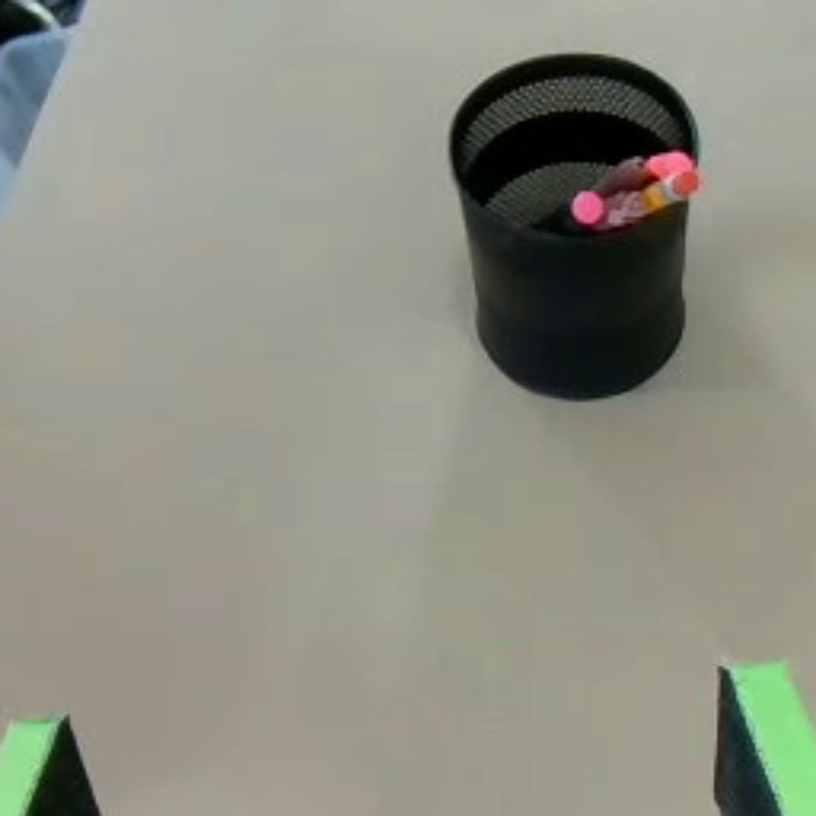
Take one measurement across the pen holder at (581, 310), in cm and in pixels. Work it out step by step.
True span ≈ 12.5 cm
Opposite edges: (573, 55), (573, 396)
Apparent span = 396 - 55 = 341 px
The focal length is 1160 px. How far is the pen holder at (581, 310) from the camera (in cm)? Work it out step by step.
Depth = focal length * true span / apparent span = 1160 * 12.5 / 341 = 42.5 cm
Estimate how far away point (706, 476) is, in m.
0.409
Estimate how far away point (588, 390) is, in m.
0.429
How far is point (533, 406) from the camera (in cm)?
43.6
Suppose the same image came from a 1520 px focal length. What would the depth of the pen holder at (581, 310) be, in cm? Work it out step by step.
Depth = focal length * true span / apparent span = 1520 * 12.5 / 341 = 55.7 cm
